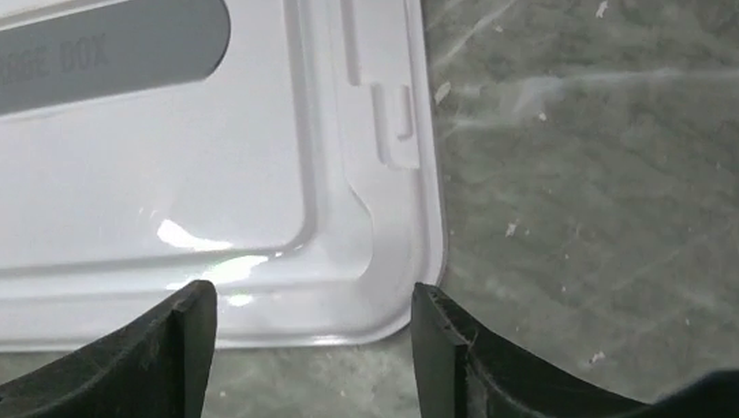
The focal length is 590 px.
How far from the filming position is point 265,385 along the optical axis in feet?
0.695

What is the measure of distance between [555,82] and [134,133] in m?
0.141

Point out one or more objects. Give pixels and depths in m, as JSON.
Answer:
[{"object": "grey marbled table", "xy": [635, 104], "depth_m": 0.180}, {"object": "white lid", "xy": [88, 172], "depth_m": 0.211}]

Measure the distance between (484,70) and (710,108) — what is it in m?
0.065

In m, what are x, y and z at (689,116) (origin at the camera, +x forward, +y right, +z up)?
(0.177, 0.092, 0.027)

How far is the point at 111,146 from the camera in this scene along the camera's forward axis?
0.208 metres

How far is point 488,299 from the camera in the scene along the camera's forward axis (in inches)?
7.54

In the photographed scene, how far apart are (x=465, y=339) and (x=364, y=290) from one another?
0.289 ft

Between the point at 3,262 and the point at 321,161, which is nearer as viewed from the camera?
the point at 321,161

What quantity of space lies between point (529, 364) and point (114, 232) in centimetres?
16.6

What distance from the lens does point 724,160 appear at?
0.175 meters

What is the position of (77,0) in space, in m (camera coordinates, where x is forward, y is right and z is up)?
(0.209, -0.106, 0.075)

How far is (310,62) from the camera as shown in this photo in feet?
0.620

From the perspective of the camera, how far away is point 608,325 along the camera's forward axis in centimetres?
18.3

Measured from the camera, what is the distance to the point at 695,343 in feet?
0.582

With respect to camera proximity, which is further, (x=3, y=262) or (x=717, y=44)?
(x=3, y=262)

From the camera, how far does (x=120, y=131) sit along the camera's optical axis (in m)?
0.207

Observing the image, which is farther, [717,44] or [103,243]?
[103,243]
